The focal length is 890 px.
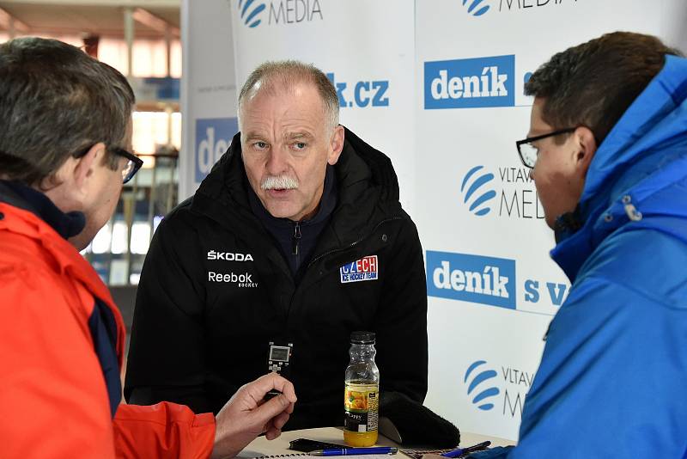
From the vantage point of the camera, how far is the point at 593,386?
1.15 metres

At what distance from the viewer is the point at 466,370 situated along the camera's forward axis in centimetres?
347

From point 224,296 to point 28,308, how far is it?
1.22 m

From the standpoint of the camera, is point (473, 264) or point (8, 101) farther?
point (473, 264)

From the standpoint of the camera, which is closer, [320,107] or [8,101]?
[8,101]

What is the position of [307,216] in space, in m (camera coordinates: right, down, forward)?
(-0.10, -0.04, 2.42)

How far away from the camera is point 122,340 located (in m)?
1.41

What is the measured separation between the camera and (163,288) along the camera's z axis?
2.35 meters

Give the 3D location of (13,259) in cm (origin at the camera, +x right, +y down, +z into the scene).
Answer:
(-42, 4, 115)

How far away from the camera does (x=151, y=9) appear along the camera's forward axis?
31.4ft

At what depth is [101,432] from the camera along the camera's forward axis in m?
1.16

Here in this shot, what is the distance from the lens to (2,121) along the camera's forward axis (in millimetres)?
1274

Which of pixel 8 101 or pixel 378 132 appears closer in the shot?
pixel 8 101

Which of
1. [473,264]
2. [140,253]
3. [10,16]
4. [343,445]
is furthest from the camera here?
[10,16]

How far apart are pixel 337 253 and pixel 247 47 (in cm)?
184

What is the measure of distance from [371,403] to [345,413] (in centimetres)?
7

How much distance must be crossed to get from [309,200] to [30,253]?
4.07 ft

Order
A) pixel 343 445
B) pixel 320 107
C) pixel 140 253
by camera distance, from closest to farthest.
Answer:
pixel 343 445
pixel 320 107
pixel 140 253

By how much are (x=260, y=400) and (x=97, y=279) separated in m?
0.63

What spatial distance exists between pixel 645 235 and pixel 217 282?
1366mm

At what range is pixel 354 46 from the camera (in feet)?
11.8

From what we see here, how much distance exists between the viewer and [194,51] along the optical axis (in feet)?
14.8

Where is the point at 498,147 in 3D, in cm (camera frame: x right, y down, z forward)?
(57, -30, 329)
